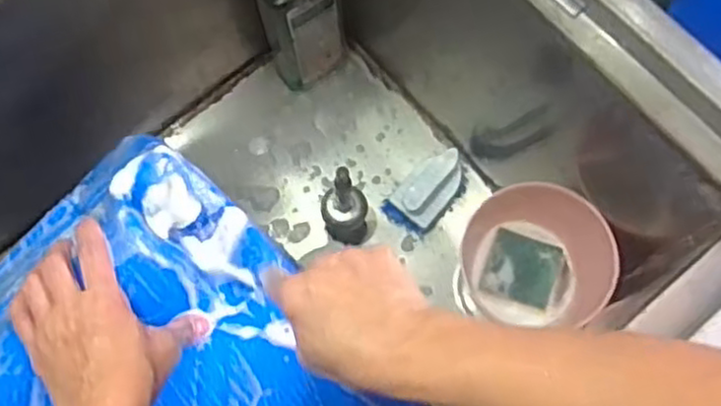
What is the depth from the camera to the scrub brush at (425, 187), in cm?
89.0
